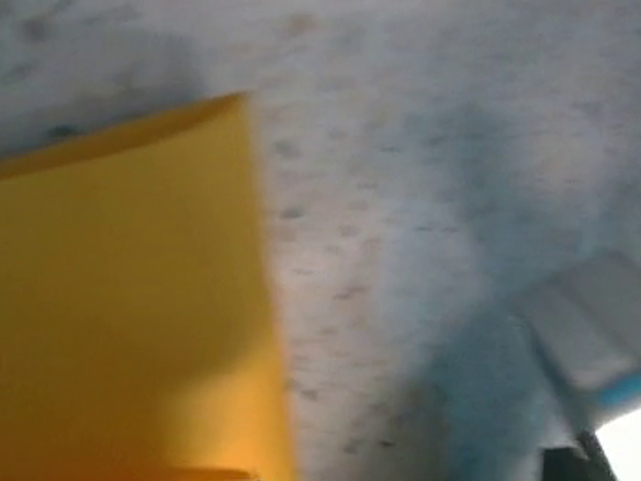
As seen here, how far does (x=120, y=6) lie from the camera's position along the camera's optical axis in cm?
9.0

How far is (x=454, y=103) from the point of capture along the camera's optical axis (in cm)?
14.4

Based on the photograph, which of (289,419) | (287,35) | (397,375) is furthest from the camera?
(397,375)

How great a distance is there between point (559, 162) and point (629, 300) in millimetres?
71

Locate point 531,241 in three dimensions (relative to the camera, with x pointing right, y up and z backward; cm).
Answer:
(5.4, 0.0, -18.1)

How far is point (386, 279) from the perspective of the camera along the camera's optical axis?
0.141m

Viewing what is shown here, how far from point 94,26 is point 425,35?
6.5 centimetres

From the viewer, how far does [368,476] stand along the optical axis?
6.01 inches

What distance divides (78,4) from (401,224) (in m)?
0.074

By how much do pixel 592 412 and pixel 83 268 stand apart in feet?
0.245

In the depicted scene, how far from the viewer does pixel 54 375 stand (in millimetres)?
90

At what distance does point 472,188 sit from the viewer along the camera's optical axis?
6.12 inches

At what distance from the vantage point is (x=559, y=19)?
0.165m

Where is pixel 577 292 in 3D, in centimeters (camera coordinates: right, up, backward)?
(4.6, -0.9, -12.5)

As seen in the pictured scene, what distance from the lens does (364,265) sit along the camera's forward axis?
0.442ft

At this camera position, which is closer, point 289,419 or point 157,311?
point 157,311

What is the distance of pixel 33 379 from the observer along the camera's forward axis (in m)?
0.088

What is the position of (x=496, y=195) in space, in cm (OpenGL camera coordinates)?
(4.1, 1.0, -16.3)

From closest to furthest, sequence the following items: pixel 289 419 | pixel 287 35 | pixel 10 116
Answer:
pixel 10 116
pixel 287 35
pixel 289 419

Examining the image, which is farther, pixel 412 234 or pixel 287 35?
pixel 412 234

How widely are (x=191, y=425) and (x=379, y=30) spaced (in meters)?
0.072

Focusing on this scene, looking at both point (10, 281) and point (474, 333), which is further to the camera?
point (474, 333)
